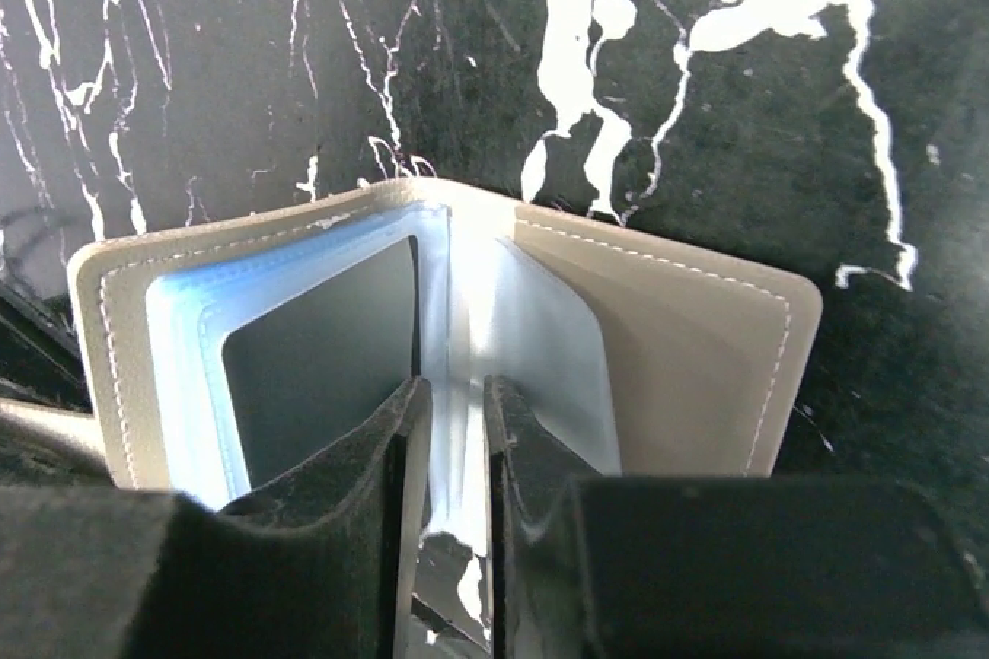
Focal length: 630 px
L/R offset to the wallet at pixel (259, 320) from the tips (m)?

left by 0.033

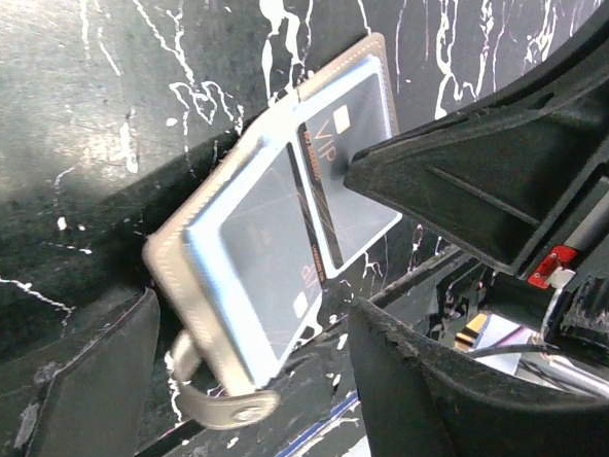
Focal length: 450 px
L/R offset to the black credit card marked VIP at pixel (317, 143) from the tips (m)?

right by 0.029

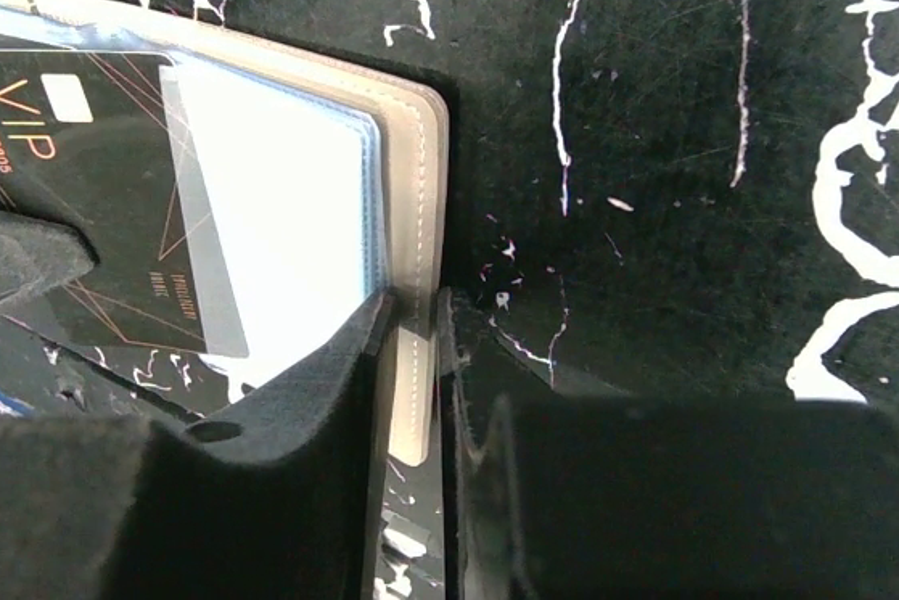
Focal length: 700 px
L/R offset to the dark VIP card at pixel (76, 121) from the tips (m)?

left by 0.077

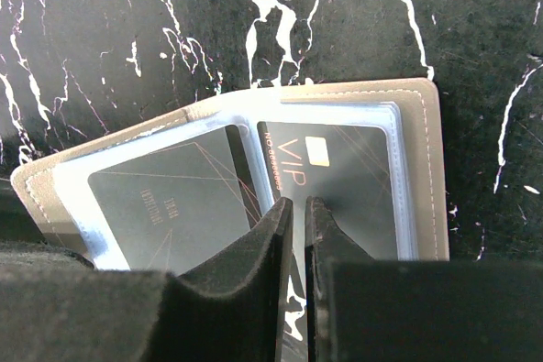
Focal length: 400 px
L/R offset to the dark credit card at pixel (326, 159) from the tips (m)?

right by 0.011

